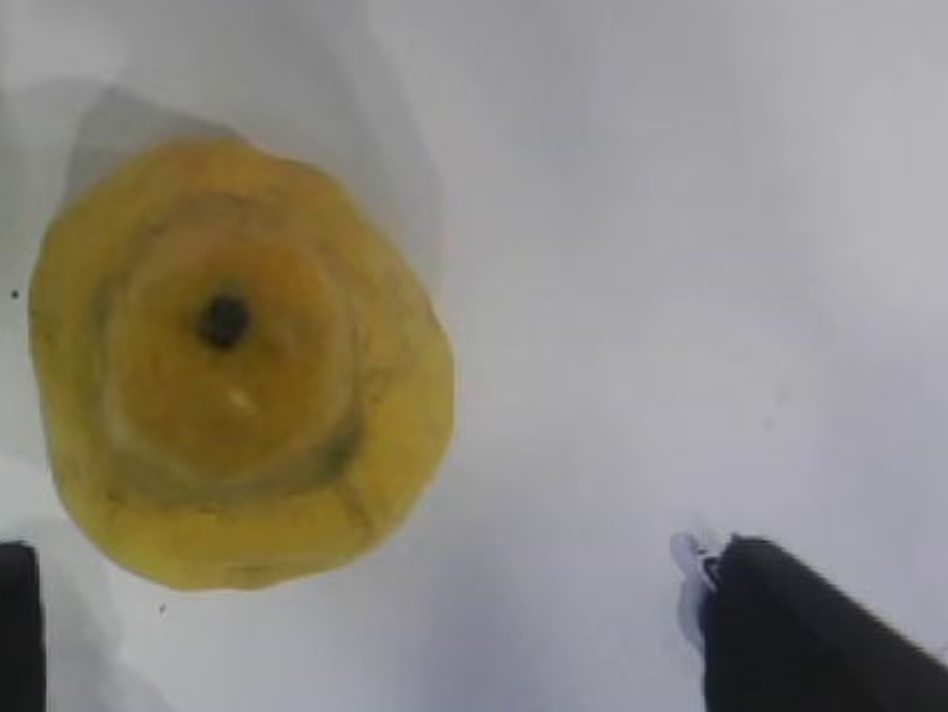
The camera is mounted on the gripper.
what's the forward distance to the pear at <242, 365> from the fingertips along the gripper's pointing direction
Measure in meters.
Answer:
0.024 m in the pointing direction.
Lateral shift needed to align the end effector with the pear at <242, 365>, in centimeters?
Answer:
Close to 1.6 cm left.
